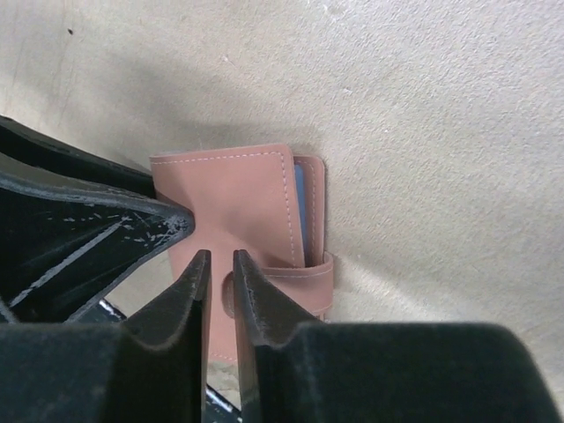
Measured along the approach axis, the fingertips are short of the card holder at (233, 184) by 2.6 cm.
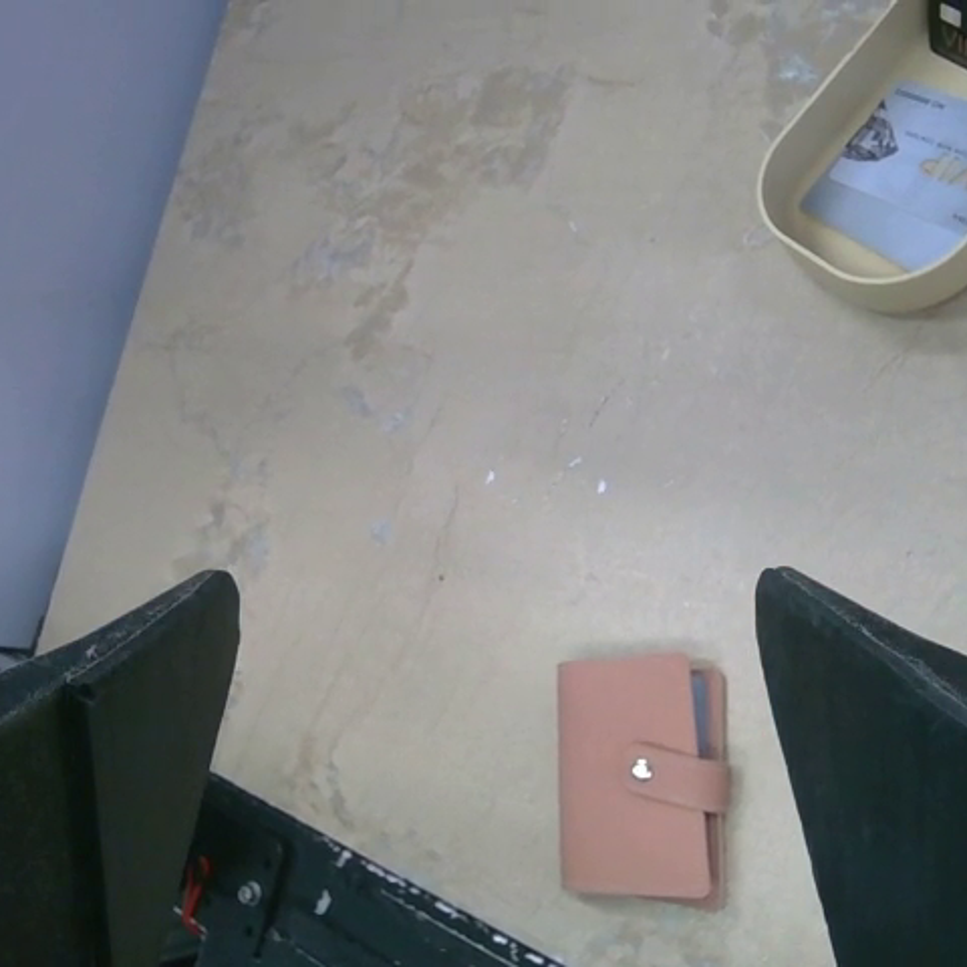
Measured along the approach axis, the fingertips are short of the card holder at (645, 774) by 6.5 cm.
